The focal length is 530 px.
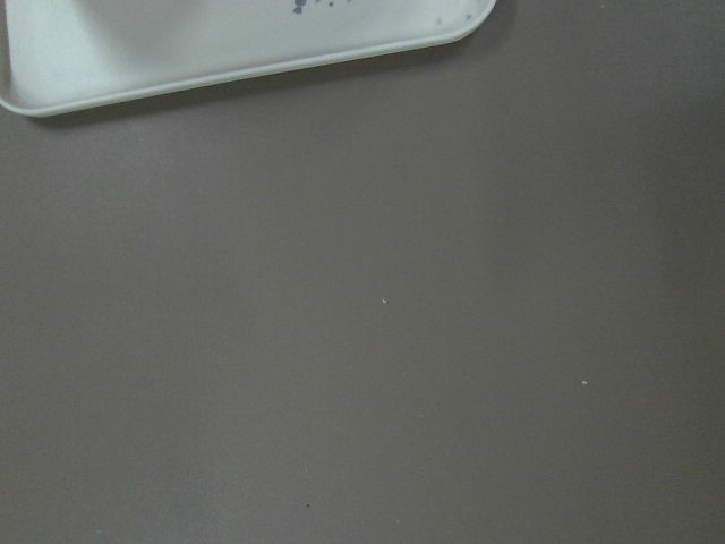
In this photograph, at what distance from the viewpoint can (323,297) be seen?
30.2 centimetres

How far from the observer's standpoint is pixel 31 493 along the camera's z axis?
0.32 m

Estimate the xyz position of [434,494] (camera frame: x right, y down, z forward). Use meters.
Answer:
(0.039, 0.120, 0.289)

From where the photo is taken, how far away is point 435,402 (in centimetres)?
29.2

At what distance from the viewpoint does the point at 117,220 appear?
1.045 ft

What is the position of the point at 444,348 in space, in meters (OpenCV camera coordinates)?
(0.045, 0.041, 0.293)

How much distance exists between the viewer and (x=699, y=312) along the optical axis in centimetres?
27.8

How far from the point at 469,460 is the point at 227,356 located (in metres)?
0.15

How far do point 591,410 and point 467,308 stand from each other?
0.09 metres

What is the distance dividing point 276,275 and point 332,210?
0.163ft

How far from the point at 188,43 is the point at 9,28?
12.1cm

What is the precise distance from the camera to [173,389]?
309 mm

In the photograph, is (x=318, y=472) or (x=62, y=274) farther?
(x=62, y=274)

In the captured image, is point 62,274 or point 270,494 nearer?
point 270,494

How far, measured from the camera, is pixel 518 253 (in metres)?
0.29

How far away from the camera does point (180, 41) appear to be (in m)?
0.31

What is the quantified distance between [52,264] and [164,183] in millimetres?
87

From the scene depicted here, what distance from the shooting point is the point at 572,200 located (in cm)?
28.8

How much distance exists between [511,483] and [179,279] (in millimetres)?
220

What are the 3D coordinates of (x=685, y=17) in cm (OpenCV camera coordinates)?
(17.7, -14.1, 28.7)
